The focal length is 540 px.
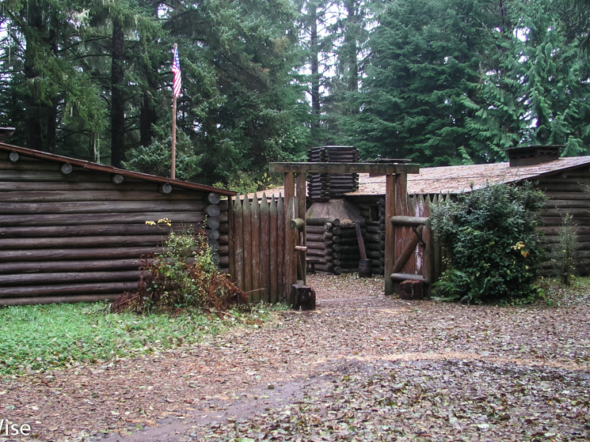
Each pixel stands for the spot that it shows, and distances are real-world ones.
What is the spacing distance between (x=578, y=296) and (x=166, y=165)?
16.7 m

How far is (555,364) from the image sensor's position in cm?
635

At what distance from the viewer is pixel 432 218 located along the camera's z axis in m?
11.4

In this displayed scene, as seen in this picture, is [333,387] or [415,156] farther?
[415,156]

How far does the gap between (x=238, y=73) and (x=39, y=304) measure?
22909 mm

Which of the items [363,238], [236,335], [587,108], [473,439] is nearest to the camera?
[473,439]

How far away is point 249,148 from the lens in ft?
96.1

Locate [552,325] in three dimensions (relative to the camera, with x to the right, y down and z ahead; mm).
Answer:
(4043, 1643, 8516)

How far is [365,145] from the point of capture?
111 feet

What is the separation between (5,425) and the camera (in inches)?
180

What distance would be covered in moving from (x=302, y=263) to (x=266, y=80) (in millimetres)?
20586

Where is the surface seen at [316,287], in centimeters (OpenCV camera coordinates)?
(60, 186, 1504)

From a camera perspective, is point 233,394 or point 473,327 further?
point 473,327

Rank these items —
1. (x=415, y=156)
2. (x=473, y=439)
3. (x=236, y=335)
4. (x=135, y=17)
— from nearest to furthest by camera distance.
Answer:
(x=473, y=439)
(x=236, y=335)
(x=135, y=17)
(x=415, y=156)

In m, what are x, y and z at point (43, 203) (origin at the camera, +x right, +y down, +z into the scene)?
(-4.55, -0.32, 9.63)

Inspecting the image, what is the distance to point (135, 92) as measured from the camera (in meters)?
25.3

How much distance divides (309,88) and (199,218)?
103ft

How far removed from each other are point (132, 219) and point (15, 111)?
17226 millimetres

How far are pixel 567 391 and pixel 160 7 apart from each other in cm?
3035

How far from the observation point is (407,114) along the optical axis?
33.2 meters

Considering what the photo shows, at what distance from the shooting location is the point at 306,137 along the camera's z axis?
34048 mm

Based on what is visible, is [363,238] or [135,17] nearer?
[363,238]

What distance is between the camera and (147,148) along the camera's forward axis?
23409 mm
